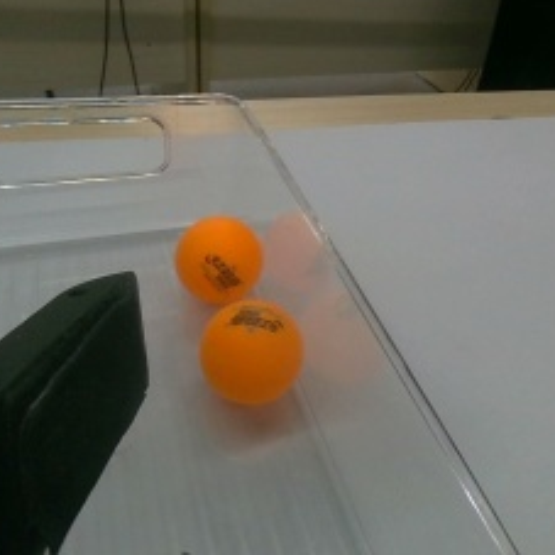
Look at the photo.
Prompt: Exceeds 0.67 in in width: the orange ball @ (250, 350)?
(A) No
(B) Yes
Response: (B)

Prompt: Checking: how far is the orange ball @ (250, 350) from my camera right now?
(A) 18 in
(B) 8 in
(C) 5 in
(D) 12 in
Response: (B)

